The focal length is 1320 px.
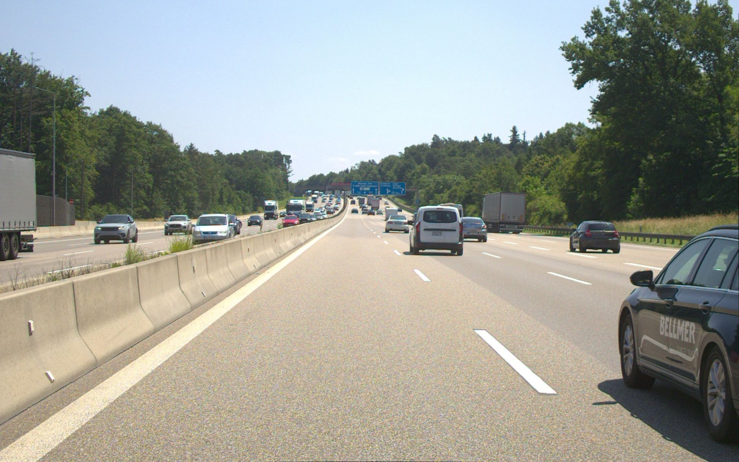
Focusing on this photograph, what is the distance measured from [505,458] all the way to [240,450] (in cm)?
165

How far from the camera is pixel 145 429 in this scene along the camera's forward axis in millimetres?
8962

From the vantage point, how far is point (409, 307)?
2063cm

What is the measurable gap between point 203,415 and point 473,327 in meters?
8.07

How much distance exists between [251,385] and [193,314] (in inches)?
278

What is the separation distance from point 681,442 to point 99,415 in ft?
13.4

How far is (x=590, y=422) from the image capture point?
9.56 meters

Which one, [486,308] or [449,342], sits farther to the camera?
[486,308]

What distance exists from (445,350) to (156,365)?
3321mm

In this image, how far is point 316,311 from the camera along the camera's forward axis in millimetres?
19422

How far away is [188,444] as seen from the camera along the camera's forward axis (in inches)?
331

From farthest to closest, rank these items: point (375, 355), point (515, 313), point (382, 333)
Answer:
1. point (515, 313)
2. point (382, 333)
3. point (375, 355)

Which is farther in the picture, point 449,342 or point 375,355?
point 449,342

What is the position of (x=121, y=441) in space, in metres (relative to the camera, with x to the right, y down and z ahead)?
(-1.58, 1.38, 8.50)

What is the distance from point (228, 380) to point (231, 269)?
1333 cm

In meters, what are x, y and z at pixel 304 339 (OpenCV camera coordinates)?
(-0.72, 1.30, 15.27)

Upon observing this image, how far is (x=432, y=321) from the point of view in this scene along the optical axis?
1804cm

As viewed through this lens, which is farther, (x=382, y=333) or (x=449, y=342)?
(x=382, y=333)

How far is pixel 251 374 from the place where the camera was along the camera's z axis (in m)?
12.0

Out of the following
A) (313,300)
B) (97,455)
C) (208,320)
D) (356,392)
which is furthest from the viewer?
(313,300)

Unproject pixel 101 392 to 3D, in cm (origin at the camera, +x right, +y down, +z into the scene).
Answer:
(-214, 133, 1061)

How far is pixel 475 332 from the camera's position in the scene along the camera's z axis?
16497 mm

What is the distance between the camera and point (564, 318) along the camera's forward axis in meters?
18.9
